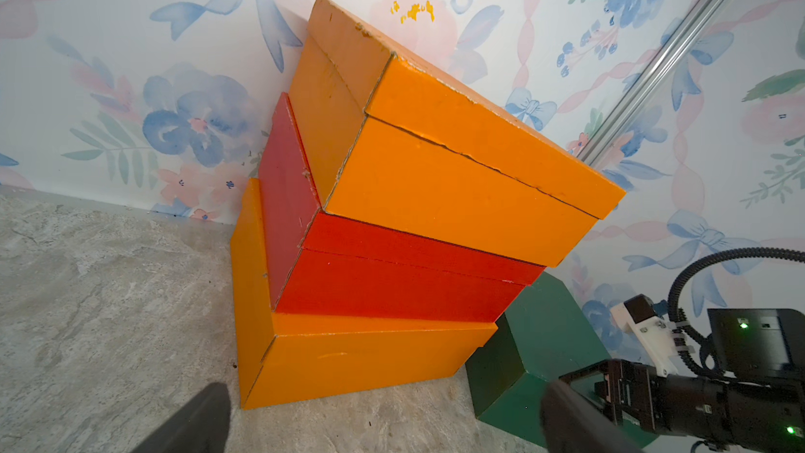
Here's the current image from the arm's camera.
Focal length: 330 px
In this photo, is the top orange box at x=425, y=163 on the left or the right side of the gripper?
Answer: right
Looking through the camera, how would the top orange box at x=425, y=163 have to move, left/right, up/down and forward/back, to end up at the bottom orange box at x=305, y=356? (Unit: cm)
Answer: 11.1 centimeters to the left / 16.9 centimeters down / 7.1 centimeters forward
Would moving the gripper ahead by 29 centimeters leave its fingertips short of the red box at x=344, y=267? Write 1 for yes and 0 for no.
Answer: 0
Keeping the gripper fixed, which way in the image must the red box at x=344, y=267 be moved to line up with it: left or right?
Answer: right
